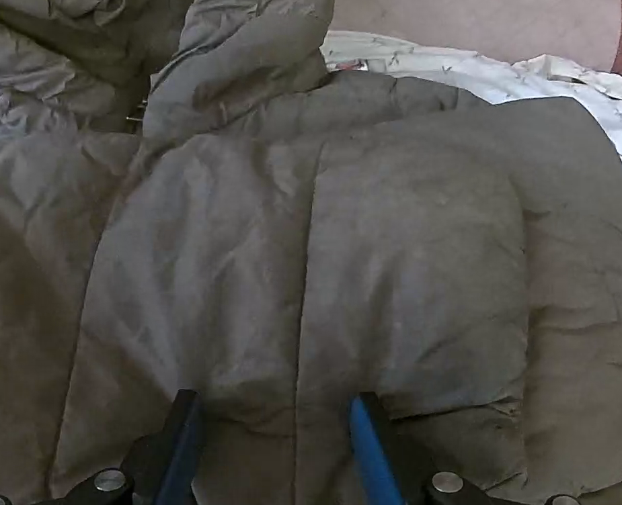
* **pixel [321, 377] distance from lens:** 10.6 centimeters
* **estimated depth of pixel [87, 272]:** 12.3 centimeters
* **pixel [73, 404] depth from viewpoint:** 9.9 centimeters
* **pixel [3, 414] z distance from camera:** 8.9 centimeters
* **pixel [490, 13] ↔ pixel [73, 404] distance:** 43.7 centimeters
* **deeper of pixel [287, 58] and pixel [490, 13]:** pixel [490, 13]
